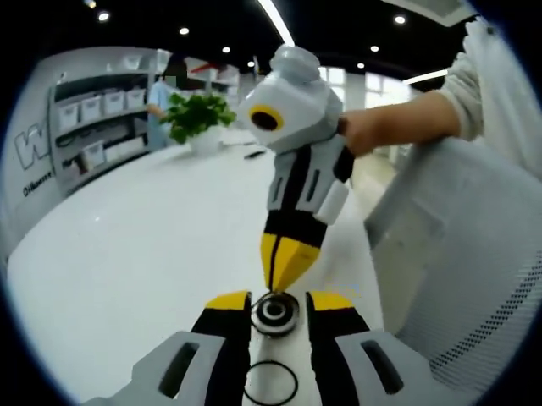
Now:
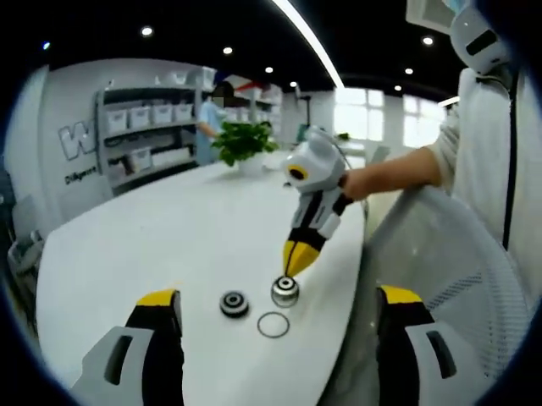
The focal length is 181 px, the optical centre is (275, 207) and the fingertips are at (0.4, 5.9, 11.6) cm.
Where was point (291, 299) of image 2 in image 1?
[288, 337]
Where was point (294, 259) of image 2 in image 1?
[280, 265]
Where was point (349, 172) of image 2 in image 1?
[348, 115]
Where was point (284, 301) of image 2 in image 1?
[276, 341]
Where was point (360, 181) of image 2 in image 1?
[364, 127]
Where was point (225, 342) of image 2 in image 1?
out of view
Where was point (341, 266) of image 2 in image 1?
[344, 267]
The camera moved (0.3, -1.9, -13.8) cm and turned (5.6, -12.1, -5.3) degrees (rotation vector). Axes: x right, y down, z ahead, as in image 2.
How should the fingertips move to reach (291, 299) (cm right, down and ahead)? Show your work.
Match in image 1: (288, 337)
Lens distortion: too large to triangulate
Estimated depth ≈ 24.5 cm
Right of the camera ≈ 2.4 cm
Down from the camera ≈ 13.8 cm
From the fingertips = (right, down, depth) − fingertips = (2.4, 13.8, 24.5) − (0.4, 5.9, 11.6) = (2.0, 7.9, 12.9) cm
Between the fingers? no
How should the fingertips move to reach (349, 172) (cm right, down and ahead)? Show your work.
Match in image 1: (348, 115)
Lens distortion: too large to triangulate
Estimated depth ≈ 27.1 cm
Right of the camera ≈ 11.9 cm
Down from the camera ≈ -5.7 cm
From the fingertips = (right, down, depth) − fingertips = (11.9, -5.7, 27.1) − (0.4, 5.9, 11.6) = (11.5, -11.6, 15.5) cm
Between the fingers? no
